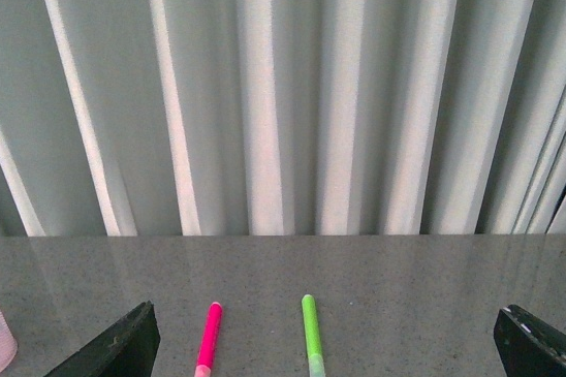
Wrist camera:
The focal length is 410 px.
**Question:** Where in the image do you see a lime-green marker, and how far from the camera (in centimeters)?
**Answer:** x=312, y=341, 44.8 cm

